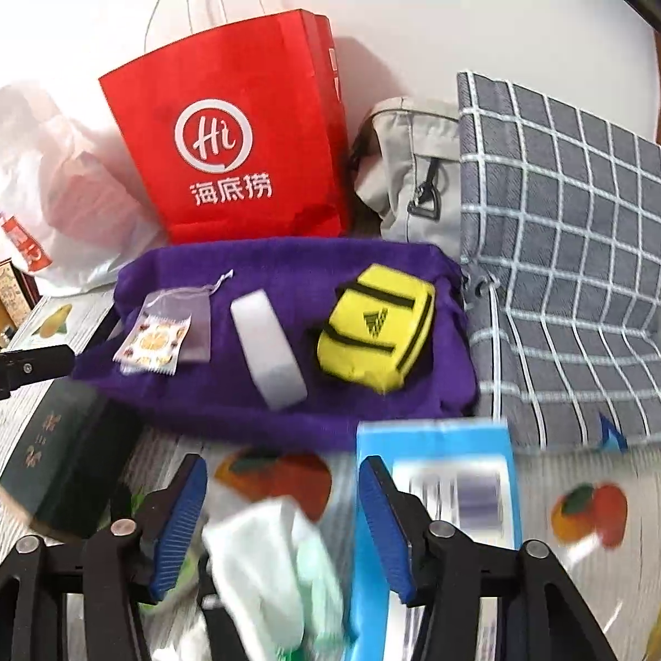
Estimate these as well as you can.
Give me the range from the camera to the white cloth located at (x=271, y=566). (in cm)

15.0

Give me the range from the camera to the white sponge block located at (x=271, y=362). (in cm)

22.3

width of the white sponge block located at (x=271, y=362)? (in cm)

3.1

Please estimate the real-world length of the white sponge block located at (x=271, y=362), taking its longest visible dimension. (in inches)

3.6

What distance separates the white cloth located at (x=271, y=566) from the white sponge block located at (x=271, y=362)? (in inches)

5.0

